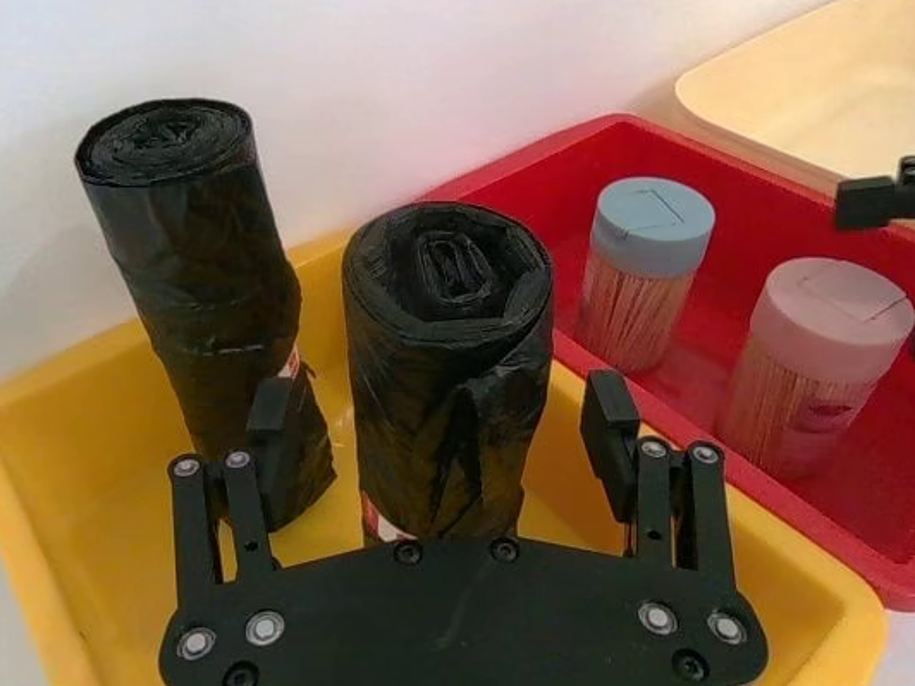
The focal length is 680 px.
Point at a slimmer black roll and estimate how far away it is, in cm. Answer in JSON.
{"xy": [200, 257], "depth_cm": 17.8}
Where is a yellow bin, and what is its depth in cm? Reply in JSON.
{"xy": [26, 444], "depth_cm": 24.7}
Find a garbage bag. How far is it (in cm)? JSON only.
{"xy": [449, 375], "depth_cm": 12.4}
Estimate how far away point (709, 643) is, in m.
0.105
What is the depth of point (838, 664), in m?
0.165
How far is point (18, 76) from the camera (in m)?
0.194
